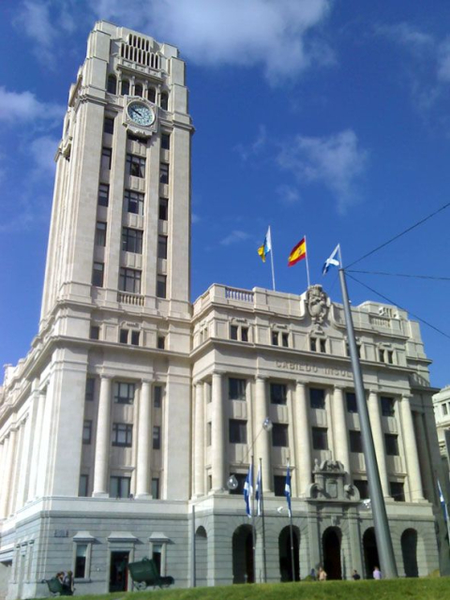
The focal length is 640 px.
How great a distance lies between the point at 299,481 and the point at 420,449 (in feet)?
63.8

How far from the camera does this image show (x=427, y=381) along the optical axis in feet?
251

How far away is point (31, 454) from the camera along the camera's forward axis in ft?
213

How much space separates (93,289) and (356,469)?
31.4 metres

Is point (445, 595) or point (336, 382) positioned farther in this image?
point (336, 382)

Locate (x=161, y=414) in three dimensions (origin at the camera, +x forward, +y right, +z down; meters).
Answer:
(62.41, -6.12, 11.11)

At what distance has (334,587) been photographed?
2298 cm

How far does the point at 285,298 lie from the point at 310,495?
65.5 ft

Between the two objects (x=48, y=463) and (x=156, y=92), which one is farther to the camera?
(x=156, y=92)

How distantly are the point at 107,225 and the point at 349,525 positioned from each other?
1501 inches

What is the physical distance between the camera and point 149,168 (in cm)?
7244

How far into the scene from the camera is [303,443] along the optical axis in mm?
60719

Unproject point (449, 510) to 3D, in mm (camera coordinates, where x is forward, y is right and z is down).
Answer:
(65688, 22868, 21436)

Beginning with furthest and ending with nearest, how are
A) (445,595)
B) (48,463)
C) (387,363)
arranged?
(387,363) → (48,463) → (445,595)

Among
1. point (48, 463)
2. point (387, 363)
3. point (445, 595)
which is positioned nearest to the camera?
point (445, 595)

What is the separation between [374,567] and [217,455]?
18.1 m

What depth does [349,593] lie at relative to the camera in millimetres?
22453

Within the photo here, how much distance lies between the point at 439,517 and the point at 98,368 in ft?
124

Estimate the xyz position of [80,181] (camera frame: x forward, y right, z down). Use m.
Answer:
(67.88, -15.24, -12.48)

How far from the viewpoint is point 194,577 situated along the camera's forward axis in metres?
52.9

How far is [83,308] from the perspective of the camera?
202ft

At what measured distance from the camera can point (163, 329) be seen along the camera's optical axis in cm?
6569

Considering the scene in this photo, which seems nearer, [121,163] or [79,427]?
[79,427]
